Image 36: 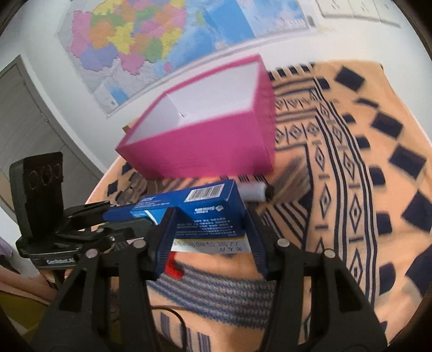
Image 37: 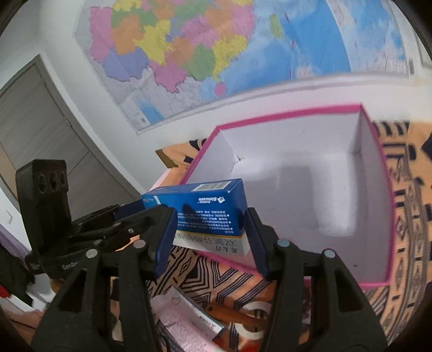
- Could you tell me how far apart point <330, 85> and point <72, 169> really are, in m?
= 1.540
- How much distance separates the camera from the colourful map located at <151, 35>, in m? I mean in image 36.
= 0.347
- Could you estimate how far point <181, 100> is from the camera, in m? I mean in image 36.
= 0.450
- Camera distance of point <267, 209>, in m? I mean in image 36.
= 0.190
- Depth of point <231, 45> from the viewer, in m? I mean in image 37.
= 0.245
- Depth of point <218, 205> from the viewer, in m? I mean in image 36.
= 0.113
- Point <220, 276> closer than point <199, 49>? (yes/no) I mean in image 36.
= Yes
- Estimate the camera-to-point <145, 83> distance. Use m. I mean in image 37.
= 0.435
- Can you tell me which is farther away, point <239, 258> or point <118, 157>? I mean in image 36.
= point <118, 157>
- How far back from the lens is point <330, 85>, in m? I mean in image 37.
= 0.203
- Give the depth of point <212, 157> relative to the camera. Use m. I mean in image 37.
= 0.334
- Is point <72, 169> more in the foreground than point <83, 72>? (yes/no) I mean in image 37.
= No
